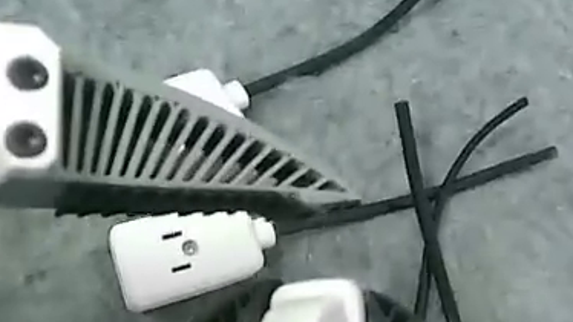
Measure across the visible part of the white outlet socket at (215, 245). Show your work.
True size ~ 5.7 cm
Edges: (115, 271), (275, 231)
Apparent size = sqrt((275 - 115)**2 + (271 - 231)**2) = 165 px
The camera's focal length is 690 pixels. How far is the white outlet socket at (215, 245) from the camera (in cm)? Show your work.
Distance = focal length * true size / apparent size = 690 * 5.7 / 165 = 23.8 cm
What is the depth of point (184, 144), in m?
0.12
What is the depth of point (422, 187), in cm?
27.8
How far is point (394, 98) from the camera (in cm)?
29.9
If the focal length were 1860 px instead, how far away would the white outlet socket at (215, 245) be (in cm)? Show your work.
Distance = focal length * true size / apparent size = 1860 * 5.7 / 165 = 64.3 cm
